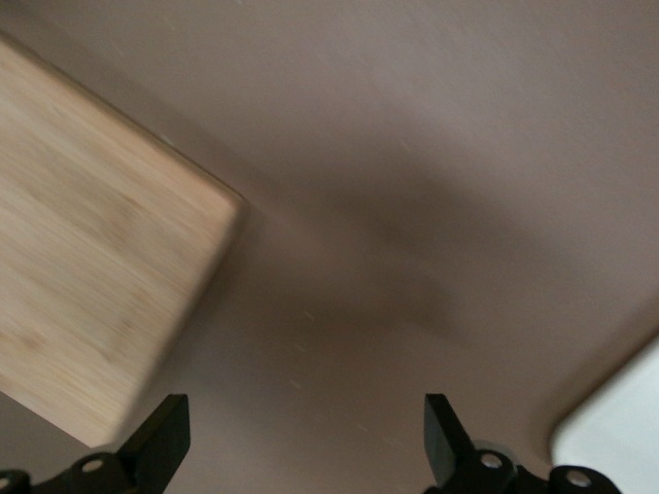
The point at (296, 310) to the wooden cutting board located at (93, 298), how far?
=> 13.5 cm
So how far away from us is the wooden cutting board located at (93, 298) in this picture?
=> 26.2 cm
How far is the point at (519, 21) from where the picture was taken?
=> 18.5 cm
Compute the norm of the vector from the point at (339, 312) to the point at (599, 256).
=> 14.9 cm
What's the range from the camera to the point at (270, 204)?
=> 23.6 cm
Length of the straight line joining the point at (519, 21) and the point at (192, 69)?
=> 16.9 cm
If I'm looking through this camera, how far away is the point at (296, 310)?
=> 25.5 cm
